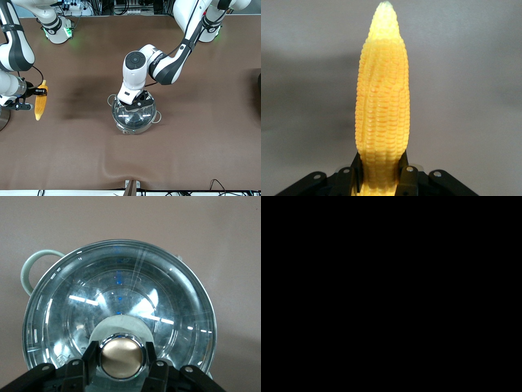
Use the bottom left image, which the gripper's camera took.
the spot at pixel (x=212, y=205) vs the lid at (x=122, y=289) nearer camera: The lid at (x=122, y=289)
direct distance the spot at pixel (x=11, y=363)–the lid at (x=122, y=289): 29.8 cm
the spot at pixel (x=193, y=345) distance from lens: 20.8 cm
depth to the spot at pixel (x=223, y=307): 34.2 cm
